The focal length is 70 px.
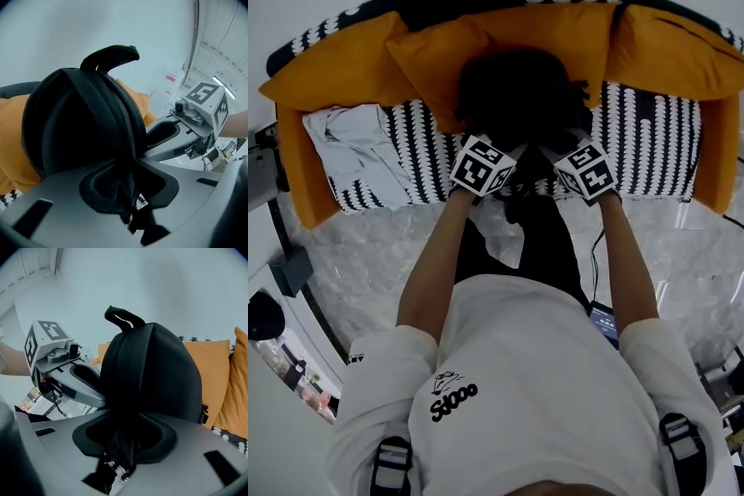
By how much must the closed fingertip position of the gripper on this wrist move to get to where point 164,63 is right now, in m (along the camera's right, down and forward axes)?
(0.588, -0.989, 0.727)

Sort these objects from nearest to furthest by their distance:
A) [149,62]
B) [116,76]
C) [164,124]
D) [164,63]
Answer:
[164,124], [116,76], [149,62], [164,63]

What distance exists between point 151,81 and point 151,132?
1.109 meters

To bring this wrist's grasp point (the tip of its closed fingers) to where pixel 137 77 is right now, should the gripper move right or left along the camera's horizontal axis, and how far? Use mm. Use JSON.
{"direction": "right", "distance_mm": 125}

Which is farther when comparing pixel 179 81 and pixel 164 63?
pixel 179 81

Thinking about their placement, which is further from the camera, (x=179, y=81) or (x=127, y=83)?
(x=179, y=81)

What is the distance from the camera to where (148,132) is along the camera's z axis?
157mm

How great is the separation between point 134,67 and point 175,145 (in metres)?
0.729

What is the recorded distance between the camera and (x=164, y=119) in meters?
0.164

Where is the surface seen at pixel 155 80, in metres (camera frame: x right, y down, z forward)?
(0.509, -0.715, 1.023)

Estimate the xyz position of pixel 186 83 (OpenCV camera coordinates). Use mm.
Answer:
(4976, -3298, 4254)

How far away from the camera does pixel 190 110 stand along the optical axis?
11.0 centimetres

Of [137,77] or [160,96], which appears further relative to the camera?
[160,96]

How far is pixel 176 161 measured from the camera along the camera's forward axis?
143.4 centimetres

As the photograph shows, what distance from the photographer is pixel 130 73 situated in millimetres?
594

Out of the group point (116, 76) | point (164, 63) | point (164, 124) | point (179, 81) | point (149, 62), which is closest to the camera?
point (164, 124)

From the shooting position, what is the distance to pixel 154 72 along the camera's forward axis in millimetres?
846

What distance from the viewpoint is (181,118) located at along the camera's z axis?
0.131m

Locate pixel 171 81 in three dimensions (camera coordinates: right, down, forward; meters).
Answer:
(0.791, -0.721, 0.998)

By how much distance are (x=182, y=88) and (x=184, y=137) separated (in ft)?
23.489

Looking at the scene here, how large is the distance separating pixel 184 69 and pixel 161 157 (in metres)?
4.952

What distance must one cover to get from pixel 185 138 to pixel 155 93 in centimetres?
133.0

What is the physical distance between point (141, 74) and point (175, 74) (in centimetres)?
76.2

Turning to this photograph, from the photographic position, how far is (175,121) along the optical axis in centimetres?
13.8

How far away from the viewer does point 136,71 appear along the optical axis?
0.631 m

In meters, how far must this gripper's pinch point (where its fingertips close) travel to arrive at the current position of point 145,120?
0.842
